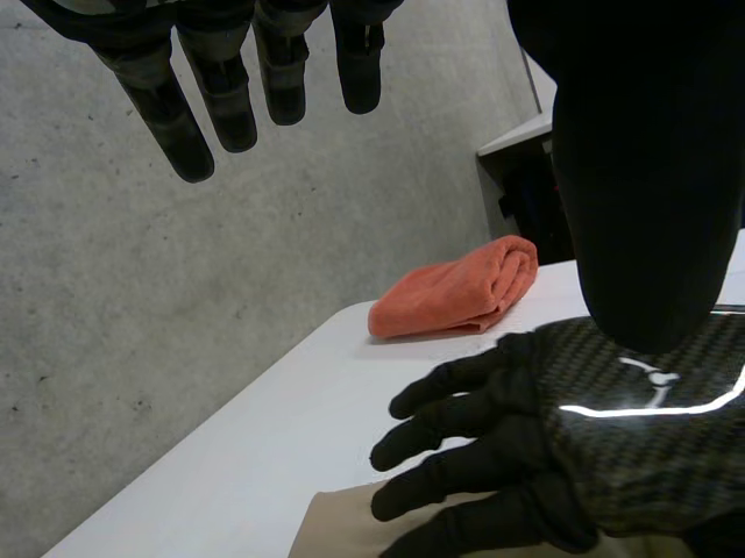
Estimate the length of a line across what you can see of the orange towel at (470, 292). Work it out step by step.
Physical size ≈ 25.4 cm
Opposite edges: (369, 330), (537, 268)
Apparent size = sqrt((537 - 369)^2 + (330 - 268)^2) = 179 px
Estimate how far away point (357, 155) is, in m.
1.09
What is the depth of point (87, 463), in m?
0.54
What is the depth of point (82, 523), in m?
0.52
